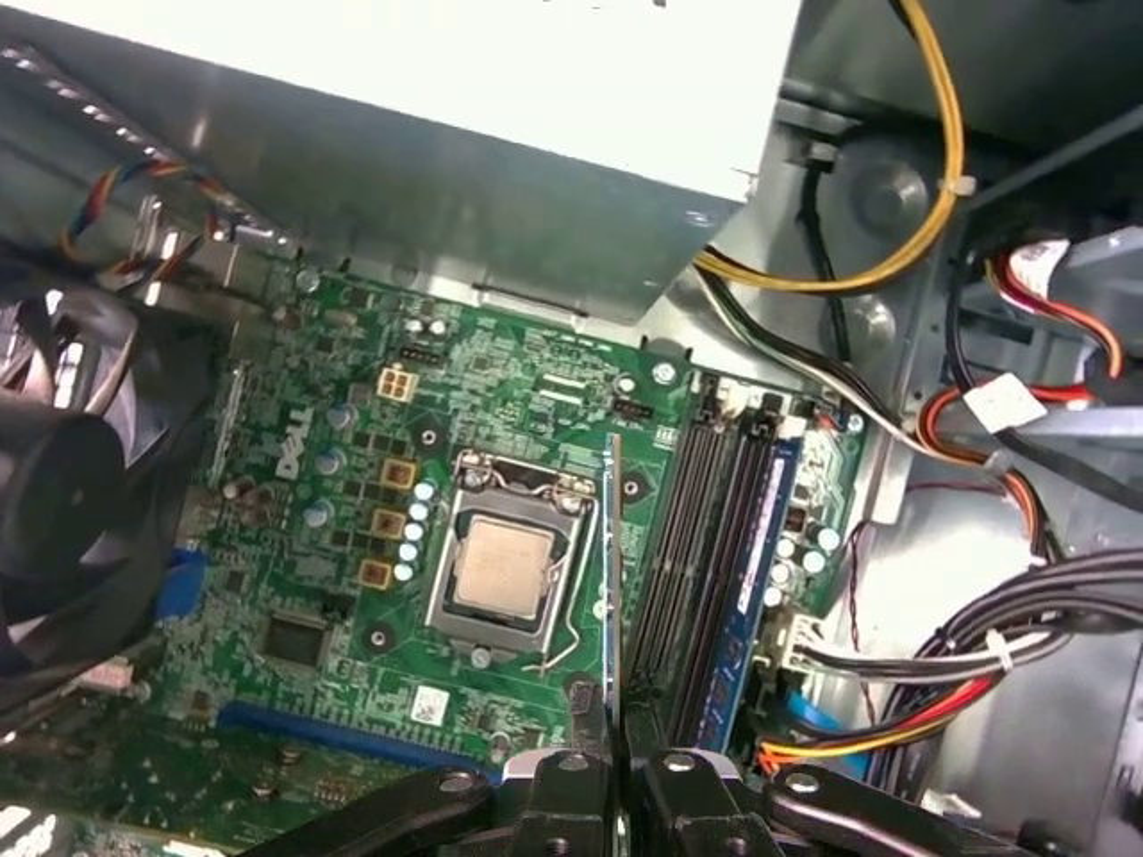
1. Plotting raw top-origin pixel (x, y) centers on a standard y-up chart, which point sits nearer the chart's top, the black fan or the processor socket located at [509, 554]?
the processor socket
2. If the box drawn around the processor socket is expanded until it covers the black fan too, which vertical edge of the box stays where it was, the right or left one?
right
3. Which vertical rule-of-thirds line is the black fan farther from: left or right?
right
